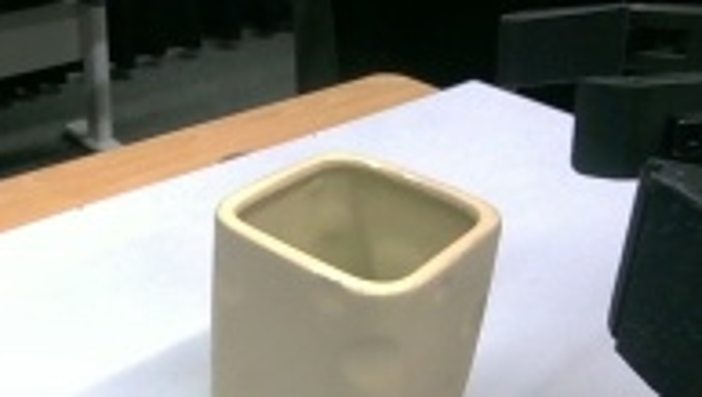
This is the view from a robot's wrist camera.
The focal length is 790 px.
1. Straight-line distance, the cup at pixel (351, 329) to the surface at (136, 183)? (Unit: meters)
I get 0.339 meters.
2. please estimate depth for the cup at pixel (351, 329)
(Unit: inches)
I'd estimate 9.7 inches.
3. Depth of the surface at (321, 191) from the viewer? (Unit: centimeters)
Roughly 32.0 centimeters.
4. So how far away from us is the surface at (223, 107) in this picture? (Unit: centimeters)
Maybe 230.0 centimeters.
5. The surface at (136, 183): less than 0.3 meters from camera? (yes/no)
No.
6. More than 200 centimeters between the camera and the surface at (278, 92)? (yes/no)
Yes.
